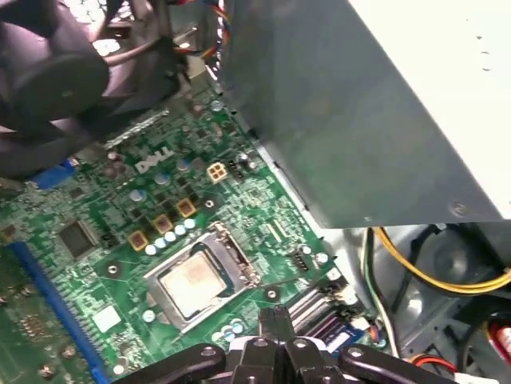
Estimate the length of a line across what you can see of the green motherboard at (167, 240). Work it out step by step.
Real size: about 16.0 cm
Edge pixels: (70, 310), (269, 169)
Size in the image = sqrt((269 - 70)^2 + (310 - 169)^2) = 244 px
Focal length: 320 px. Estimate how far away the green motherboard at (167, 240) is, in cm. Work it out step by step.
Depth = focal length * real size / size in the image = 320 * 16.0 / 244 = 21.0 cm
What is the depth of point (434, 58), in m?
0.093
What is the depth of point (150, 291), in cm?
20.3
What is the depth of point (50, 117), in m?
0.127
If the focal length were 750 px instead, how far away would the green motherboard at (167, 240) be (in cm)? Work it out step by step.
Depth = focal length * real size / size in the image = 750 * 16.0 / 244 = 49.2 cm
